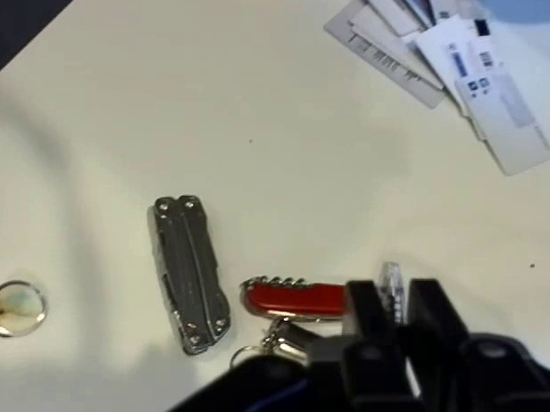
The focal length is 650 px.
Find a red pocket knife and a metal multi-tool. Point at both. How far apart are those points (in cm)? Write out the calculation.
Red pocket knife: at (276, 298), depth ≈ 39.4 cm
Metal multi-tool: at (196, 307), depth ≈ 37.8 cm
Offset in the image plane ≈ 4.6 cm
Depth offset = 39.4 - 37.8 = 1.6 cm
Straight-line distance = sqrt(offset in the image plane^2 + depth offset^2) = sqrt(4.6^2 + 1.6^2) = 4.9 cm
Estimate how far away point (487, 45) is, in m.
0.508
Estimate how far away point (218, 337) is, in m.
0.376
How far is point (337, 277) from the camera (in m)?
0.421
